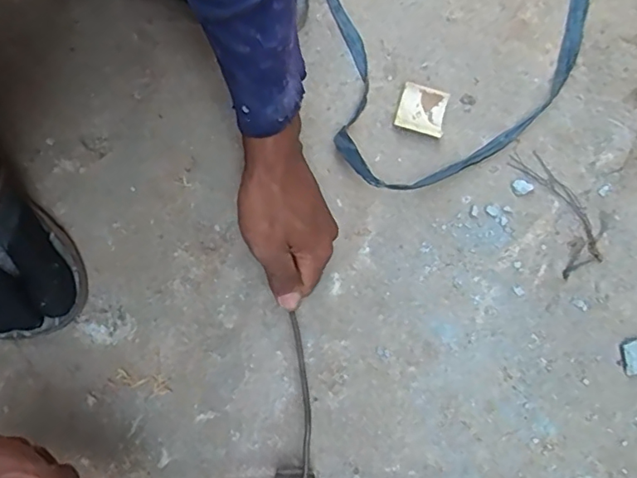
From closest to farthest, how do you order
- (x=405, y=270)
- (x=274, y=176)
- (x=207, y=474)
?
(x=274, y=176) → (x=207, y=474) → (x=405, y=270)

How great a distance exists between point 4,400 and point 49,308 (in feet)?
0.30

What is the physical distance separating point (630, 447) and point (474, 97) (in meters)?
0.34

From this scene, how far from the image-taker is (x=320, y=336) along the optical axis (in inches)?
18.73

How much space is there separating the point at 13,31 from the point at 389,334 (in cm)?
48.0

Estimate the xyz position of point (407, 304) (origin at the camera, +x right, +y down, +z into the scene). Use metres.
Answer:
(0.080, 0.059, 0.488)

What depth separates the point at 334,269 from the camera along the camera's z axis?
1.608ft

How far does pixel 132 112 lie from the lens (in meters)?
0.52

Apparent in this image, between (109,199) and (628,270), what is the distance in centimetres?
48.2

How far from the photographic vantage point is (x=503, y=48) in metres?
0.56

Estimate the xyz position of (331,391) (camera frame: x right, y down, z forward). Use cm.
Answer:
(1.1, 13.1, 46.5)

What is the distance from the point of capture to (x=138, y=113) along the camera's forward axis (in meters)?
0.52

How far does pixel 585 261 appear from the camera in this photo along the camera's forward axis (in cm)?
50.4

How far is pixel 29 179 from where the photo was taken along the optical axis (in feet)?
1.62

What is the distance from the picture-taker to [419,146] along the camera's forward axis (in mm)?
530

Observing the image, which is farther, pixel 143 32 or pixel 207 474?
pixel 143 32

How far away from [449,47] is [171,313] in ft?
1.25

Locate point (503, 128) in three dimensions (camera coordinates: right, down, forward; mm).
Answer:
(179, -108, 535)

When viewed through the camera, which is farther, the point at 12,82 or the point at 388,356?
the point at 12,82

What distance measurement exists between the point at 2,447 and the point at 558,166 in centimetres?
50.4

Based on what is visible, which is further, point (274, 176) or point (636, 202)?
point (636, 202)

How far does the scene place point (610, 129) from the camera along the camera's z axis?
53.1 cm

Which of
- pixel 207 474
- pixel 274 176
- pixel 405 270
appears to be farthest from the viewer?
pixel 405 270
